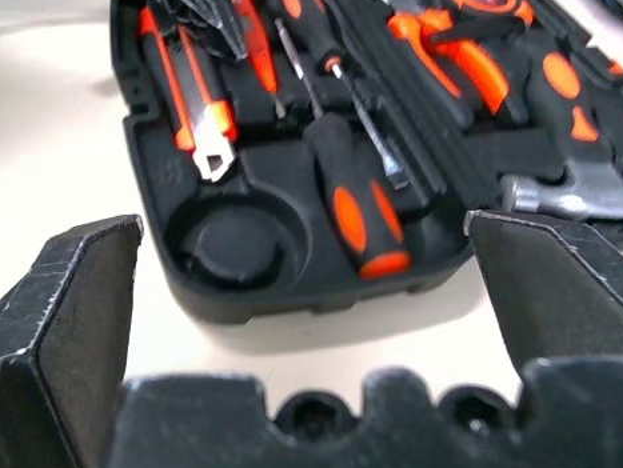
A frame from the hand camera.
Tell me the distance between the camera and the point at (338, 260).

22.5 cm

Can you measure the point at (347, 6) to the point at (54, 96)?

18.7 cm

the point at (54, 96) further than 10 cm from cam
Answer yes or no.

yes

